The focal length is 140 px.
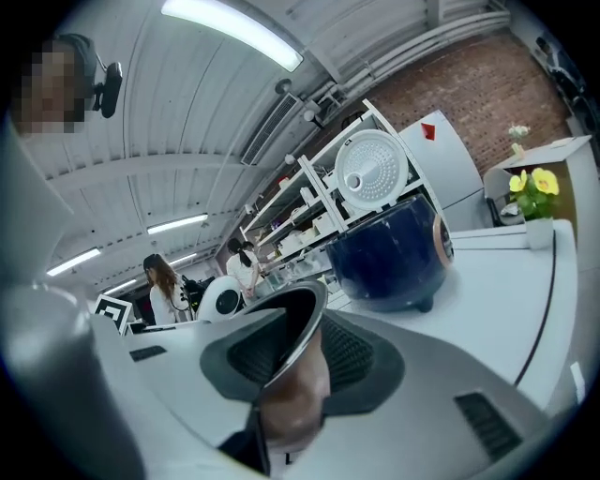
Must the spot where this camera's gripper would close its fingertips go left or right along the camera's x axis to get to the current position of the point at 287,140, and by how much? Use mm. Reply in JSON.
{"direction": "left", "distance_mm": 243}

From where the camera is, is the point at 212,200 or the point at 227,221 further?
the point at 227,221

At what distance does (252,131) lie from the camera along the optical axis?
5.547 feet

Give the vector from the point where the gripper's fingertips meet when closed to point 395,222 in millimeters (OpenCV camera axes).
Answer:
(155, -84, 100)

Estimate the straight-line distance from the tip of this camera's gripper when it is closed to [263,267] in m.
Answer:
2.655

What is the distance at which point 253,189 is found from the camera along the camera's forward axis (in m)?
3.128

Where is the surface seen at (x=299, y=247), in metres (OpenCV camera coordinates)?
(-0.065, 0.078, 2.022)

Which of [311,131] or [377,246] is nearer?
[377,246]

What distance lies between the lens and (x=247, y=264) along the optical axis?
5.534 ft

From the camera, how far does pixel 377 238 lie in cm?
22.1

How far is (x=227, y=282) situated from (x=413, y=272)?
0.939 m

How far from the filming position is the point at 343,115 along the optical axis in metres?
1.621

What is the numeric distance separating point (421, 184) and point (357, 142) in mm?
1048

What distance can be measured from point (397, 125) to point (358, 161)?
1814mm

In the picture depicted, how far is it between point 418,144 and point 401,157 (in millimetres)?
1152

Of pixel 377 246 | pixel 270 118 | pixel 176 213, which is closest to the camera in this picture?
pixel 377 246

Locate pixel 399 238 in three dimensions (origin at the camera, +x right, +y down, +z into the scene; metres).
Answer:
(0.156, -0.005, 0.205)

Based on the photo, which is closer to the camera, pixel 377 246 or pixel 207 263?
pixel 377 246

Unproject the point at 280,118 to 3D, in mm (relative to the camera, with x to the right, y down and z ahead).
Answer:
(-295, -1560, 1445)

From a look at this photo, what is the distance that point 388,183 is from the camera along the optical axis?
380mm

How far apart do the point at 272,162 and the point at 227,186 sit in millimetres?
1118

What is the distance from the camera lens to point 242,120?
1.417 m

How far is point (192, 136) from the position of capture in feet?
3.968

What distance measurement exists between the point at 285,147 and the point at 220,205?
2.148m

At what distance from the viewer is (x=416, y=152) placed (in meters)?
0.944

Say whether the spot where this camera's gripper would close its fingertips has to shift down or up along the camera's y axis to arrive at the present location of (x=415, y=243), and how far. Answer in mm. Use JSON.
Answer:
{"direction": "up", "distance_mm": 50}

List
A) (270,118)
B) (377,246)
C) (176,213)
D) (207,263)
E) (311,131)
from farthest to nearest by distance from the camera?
(207,263)
(176,213)
(311,131)
(270,118)
(377,246)
